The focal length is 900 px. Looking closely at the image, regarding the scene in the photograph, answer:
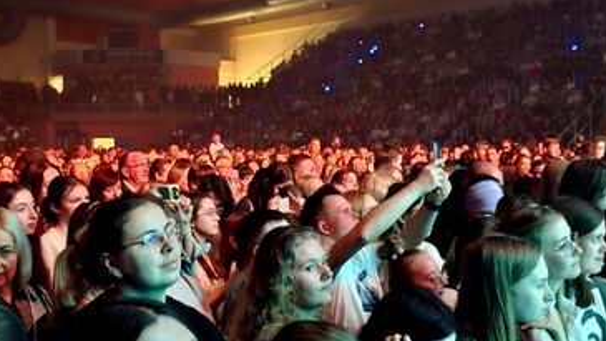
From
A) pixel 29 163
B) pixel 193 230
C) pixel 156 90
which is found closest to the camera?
pixel 193 230

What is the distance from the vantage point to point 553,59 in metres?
23.3

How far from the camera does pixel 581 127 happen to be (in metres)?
20.5

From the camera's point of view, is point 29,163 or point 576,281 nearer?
point 576,281

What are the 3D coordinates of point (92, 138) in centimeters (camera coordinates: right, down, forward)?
(-790, -118, 3315)

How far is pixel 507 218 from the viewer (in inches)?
136

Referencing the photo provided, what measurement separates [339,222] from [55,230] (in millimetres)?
1552

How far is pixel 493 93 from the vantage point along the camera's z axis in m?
23.8

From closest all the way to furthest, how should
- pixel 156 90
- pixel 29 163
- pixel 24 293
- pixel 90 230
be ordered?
pixel 90 230 → pixel 24 293 → pixel 29 163 → pixel 156 90

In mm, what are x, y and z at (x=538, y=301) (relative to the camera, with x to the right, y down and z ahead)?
(729, 407, 2829)

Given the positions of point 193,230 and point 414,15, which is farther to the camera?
point 414,15

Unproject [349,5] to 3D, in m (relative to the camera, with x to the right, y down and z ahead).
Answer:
(1.69, -6.04, 33.12)

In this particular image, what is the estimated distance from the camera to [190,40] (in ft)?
130

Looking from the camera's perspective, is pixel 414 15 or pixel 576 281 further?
pixel 414 15

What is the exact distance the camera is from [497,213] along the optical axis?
4.90 meters

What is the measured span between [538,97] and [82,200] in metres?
19.0

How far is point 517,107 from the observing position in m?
22.5

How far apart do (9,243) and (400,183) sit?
106 inches

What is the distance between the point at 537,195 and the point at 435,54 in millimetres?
21135

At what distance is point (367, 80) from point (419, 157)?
16.9 m

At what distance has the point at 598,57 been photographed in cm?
2217

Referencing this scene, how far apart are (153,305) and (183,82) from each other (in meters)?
34.6

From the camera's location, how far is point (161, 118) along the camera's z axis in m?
33.6
